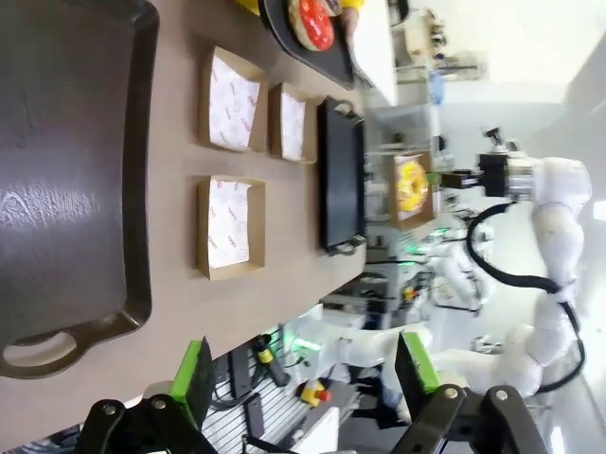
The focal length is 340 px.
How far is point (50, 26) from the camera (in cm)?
23.2
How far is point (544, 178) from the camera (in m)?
0.52
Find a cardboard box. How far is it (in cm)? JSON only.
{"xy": [258, 144], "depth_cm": 54.4}
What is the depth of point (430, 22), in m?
3.96
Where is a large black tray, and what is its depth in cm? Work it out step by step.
Pixel: (339, 125)
Edges: (340, 101), (342, 253)
Size in pixels = sqrt((342 - 340)**2 + (253 - 101)**2) = 152 px
Physical size ~ 40.7 cm
Distance = focal length * physical size / size in pixels = 340 * 40.7 / 152 = 91.0 cm
